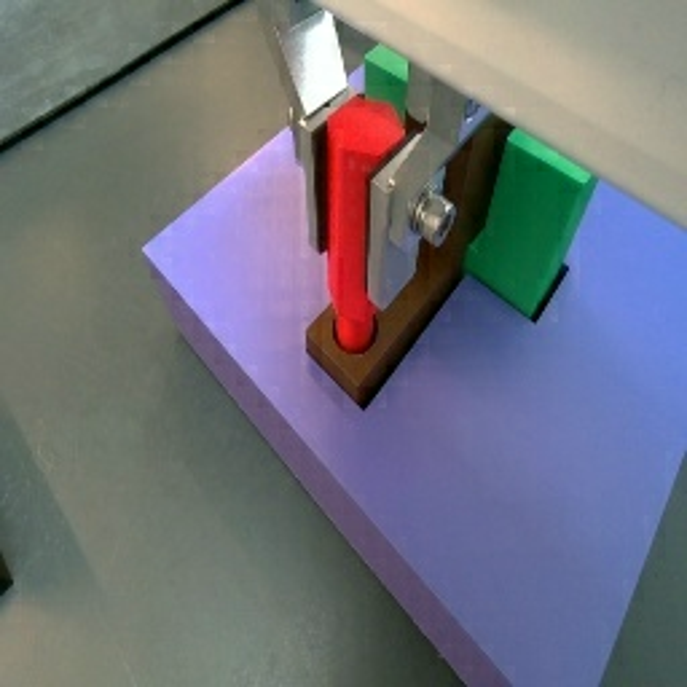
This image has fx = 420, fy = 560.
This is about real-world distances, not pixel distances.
From point (363, 476), how far is point (460, 81)? Reply in plain English. Answer: The distance is about 10.9 cm.
Can you tell how far point (559, 642) is from the camera? Reply in plain English. Answer: 12.9 cm.
Find the distance between point (366, 65) and the camera. Reply in plain English. Answer: Its depth is about 18.6 cm.
Please compare point (197, 28) and point (363, 476) and say which is nearer to the camera. Reply in plain English. Answer: The nearer one is point (363, 476).
Looking at this photo, what's the depth of point (460, 81)? Reply in plain English. Answer: Roughly 7.5 cm from the viewpoint.
Quick check: how far is point (559, 642) from point (366, 65)? Reply in plain English. Answer: I'd say 18.2 cm.
